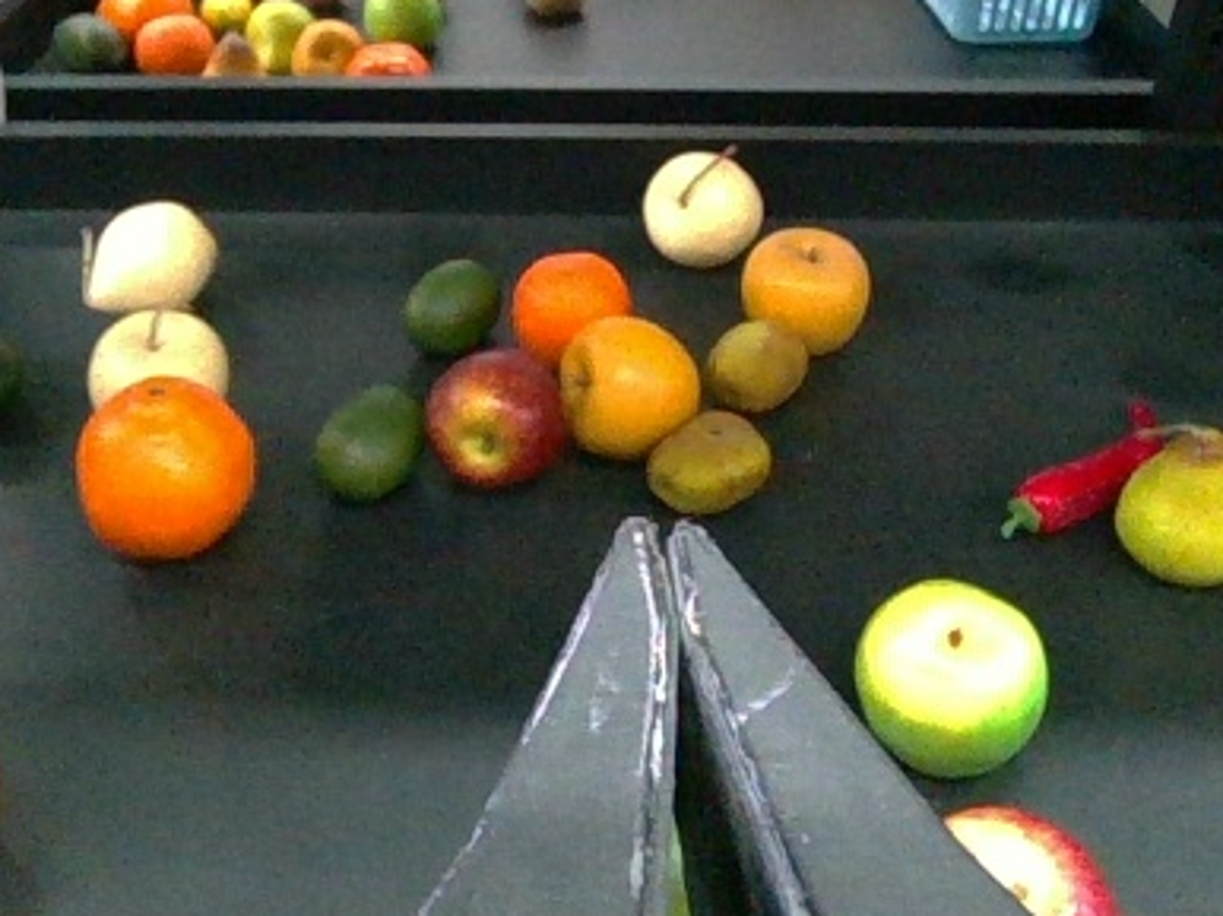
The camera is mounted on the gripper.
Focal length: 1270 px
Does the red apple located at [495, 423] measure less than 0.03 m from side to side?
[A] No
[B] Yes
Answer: A
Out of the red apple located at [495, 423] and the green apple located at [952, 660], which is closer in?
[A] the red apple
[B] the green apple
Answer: B
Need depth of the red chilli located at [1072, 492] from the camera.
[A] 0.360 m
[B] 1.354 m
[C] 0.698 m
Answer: C
